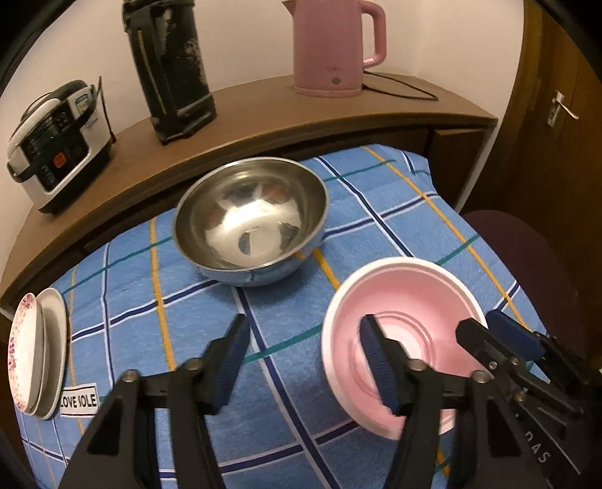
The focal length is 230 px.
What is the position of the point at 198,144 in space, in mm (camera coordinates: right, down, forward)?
(-146, -160, 271)

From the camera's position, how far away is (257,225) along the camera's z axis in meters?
0.218

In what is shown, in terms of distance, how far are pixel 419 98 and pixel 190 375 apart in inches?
24.11

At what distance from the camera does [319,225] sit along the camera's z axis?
0.158 m

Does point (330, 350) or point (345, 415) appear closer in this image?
point (330, 350)

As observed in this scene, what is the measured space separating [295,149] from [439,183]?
0.434m

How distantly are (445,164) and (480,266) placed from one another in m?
0.403

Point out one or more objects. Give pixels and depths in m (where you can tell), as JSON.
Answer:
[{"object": "checked blue cloth", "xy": [286, 376], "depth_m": 0.157}, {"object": "tall black thermos flask", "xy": [169, 68]}, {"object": "stainless steel bowl", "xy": [250, 220], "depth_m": 0.219}, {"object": "black-and-white rice cooker", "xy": [58, 147]}, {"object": "pink plastic bowl", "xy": [405, 324], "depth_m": 0.171}, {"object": "curved brown wooden shelf", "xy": [263, 113], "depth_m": 0.320}]

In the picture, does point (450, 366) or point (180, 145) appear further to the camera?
point (180, 145)

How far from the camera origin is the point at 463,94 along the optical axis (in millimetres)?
493

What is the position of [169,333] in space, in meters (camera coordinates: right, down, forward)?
(-0.120, 0.067, 0.174)

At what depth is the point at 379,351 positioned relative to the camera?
8.5 centimetres

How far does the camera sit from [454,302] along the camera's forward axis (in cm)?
14.0

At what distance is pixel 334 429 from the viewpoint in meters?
0.132

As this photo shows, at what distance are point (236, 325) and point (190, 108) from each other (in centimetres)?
33.4

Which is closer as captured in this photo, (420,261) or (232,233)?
(420,261)

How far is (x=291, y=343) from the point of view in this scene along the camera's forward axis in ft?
0.562

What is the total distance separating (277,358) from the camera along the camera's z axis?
0.165 m
